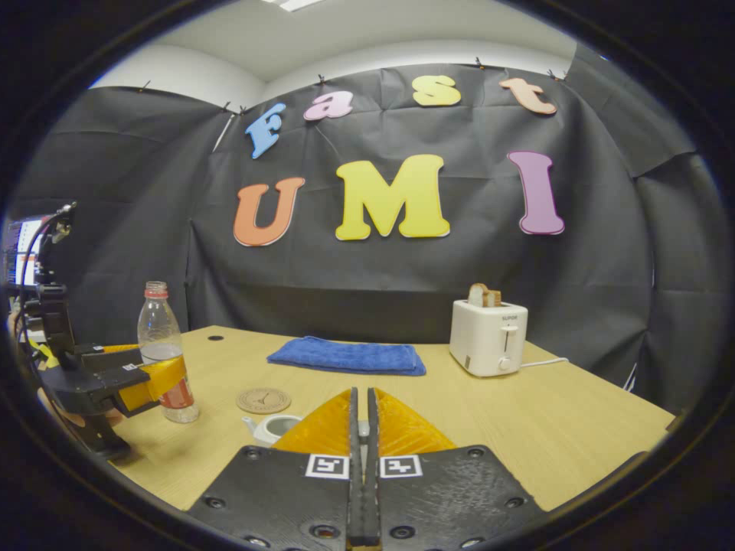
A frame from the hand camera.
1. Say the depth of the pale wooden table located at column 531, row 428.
roughly 21.4 cm
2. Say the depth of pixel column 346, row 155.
roughly 81.7 cm
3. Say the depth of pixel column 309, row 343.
roughly 63.3 cm
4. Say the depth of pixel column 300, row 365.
roughly 50.9 cm
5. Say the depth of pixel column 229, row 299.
roughly 90.5 cm
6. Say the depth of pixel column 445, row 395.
roughly 37.3 cm
